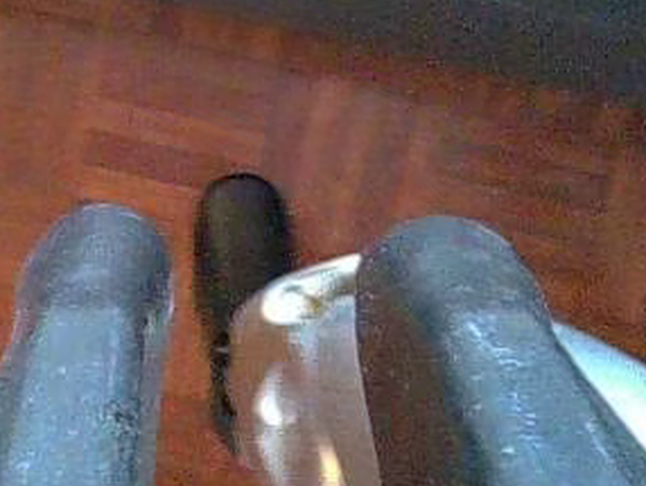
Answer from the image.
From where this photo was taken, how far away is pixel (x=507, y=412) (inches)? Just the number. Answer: 2.7
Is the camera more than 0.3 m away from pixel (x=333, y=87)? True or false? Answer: True
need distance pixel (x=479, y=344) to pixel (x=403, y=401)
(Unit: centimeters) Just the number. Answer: 1.4
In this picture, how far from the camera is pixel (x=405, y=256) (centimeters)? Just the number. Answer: 9.0
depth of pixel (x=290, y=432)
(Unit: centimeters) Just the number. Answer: 27.5
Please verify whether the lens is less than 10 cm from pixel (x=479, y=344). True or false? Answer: True
